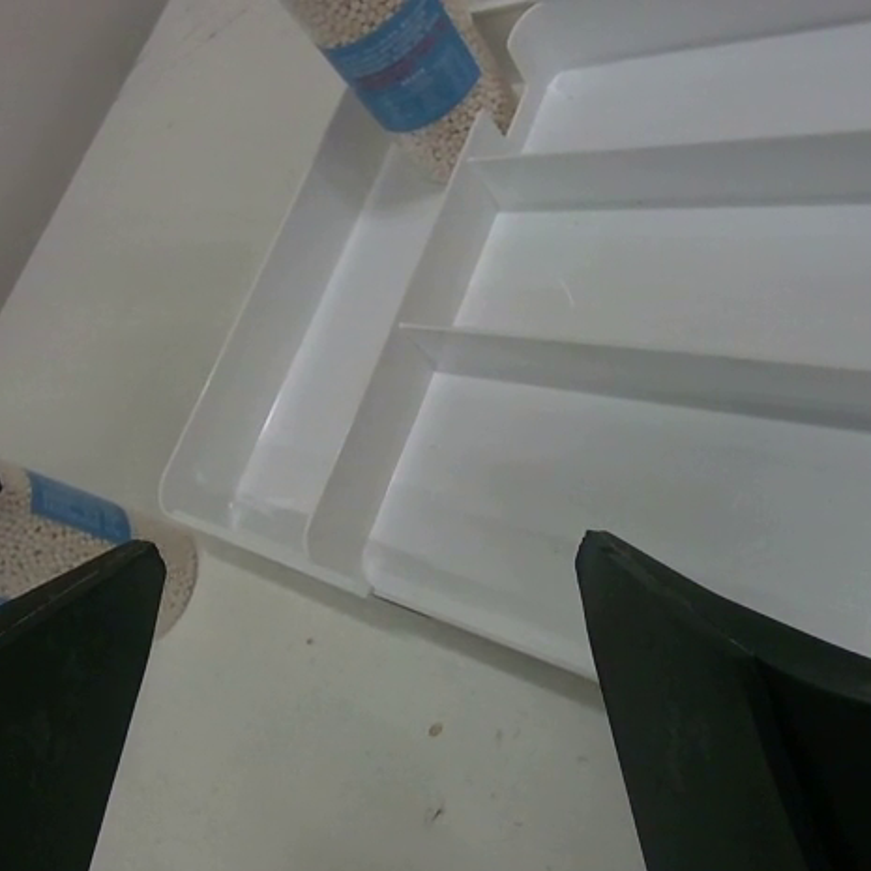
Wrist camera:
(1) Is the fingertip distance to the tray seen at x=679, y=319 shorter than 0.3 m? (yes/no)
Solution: Yes
